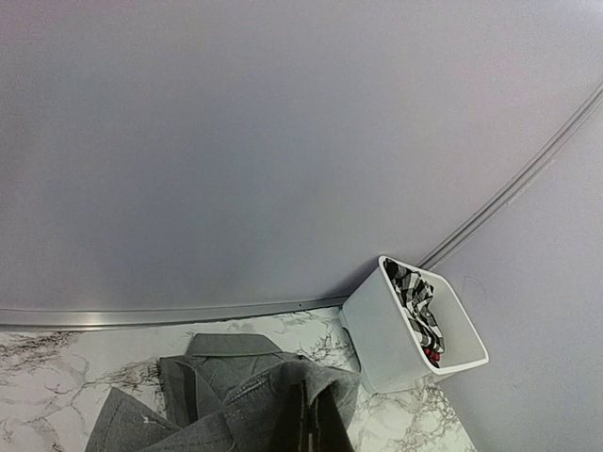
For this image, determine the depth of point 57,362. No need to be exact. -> It's roughly 29 cm from the lens.
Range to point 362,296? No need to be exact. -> Roughly 66 cm.
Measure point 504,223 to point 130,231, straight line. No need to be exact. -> Around 85 cm, point to point.
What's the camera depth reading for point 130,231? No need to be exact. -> Looks like 31 cm.
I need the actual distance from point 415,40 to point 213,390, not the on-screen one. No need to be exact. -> That's roughly 49 cm.
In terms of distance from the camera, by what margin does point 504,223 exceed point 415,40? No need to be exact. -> 48 cm, approximately.
